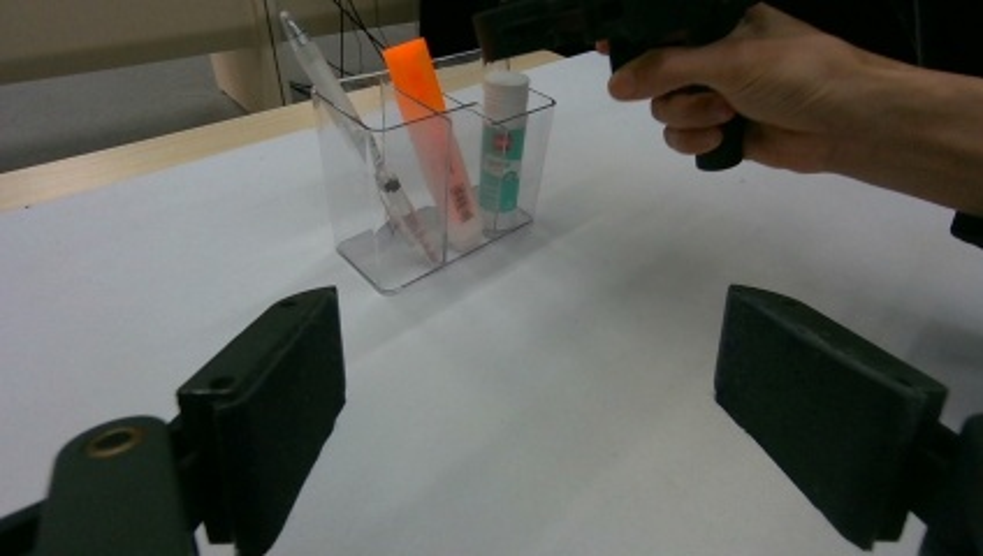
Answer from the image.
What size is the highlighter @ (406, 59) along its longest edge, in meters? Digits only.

0.118

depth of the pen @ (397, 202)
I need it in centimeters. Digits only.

25.1

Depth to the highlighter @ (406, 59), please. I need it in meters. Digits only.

0.264

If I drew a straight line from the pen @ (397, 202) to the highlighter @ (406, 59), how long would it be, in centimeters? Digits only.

7.9

